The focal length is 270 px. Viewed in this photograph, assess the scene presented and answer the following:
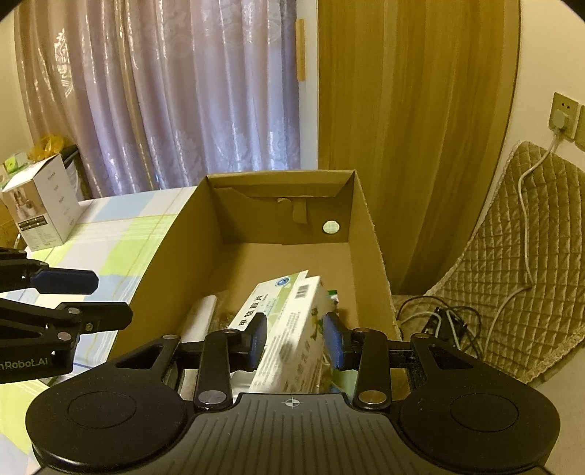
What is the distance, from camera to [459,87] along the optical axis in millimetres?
442

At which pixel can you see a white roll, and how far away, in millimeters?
(201, 314), 287 millimeters

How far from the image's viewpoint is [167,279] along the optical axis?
265 mm

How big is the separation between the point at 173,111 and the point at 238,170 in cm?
50.4

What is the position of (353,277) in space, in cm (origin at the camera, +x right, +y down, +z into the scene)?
(8.7, 3.5, 38.2)

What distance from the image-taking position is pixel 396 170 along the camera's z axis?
1.942 ft

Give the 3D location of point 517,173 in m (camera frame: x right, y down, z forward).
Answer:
(0.496, -0.176, 0.431)

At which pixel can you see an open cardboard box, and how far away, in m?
(286, 215), 0.399 m

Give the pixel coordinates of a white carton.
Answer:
(43,204)

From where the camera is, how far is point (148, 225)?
50.1 centimetres

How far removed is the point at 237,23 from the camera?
930 millimetres

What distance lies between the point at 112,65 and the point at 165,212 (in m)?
1.163

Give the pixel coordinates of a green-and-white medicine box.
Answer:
(263, 303)

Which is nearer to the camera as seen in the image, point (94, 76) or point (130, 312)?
point (130, 312)

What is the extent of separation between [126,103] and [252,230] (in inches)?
51.57

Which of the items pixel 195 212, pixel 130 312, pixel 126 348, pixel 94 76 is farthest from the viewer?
pixel 94 76

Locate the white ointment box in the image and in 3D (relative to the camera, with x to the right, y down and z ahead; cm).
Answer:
(292, 329), at (0.0, 5.8, 20.4)

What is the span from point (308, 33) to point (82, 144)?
148.7 cm

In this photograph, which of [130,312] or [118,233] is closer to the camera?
[130,312]

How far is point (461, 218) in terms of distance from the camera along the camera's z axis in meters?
0.688

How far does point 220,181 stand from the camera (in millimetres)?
367

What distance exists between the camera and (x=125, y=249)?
1.480 feet
